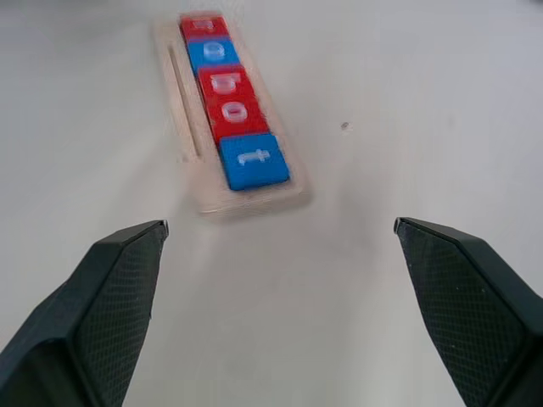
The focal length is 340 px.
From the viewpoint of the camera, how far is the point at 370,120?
22.3cm

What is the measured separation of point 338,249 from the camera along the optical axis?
17.1 cm

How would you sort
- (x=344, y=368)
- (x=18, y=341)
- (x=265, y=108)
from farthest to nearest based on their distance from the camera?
(x=265, y=108)
(x=344, y=368)
(x=18, y=341)

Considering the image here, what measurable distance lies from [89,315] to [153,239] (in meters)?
0.036

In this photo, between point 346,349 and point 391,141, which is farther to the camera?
point 391,141

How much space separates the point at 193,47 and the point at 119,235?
7.27 inches

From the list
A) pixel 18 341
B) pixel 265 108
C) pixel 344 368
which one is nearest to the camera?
pixel 18 341

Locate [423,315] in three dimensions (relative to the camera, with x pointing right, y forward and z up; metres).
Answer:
(0.042, 0.089, -0.030)

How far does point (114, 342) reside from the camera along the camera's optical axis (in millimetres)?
67

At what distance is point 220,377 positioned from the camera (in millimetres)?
133

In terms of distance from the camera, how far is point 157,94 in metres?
0.218

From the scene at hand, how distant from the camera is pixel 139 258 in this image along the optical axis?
0.266 ft

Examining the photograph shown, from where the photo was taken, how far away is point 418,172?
203 mm

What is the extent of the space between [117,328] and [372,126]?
198 millimetres

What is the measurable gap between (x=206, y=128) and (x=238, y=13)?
0.437ft

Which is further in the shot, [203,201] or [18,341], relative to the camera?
[203,201]

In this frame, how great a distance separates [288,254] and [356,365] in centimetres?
5.8

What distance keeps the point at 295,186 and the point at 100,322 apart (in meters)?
0.139

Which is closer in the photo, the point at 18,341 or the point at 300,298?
the point at 18,341

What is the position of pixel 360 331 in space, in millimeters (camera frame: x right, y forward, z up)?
(41, 148, -57)

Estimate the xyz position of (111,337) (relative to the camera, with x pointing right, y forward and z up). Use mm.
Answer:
(-31, 66, -27)

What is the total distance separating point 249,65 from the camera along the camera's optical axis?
23.6 cm

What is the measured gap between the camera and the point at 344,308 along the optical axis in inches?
6.09
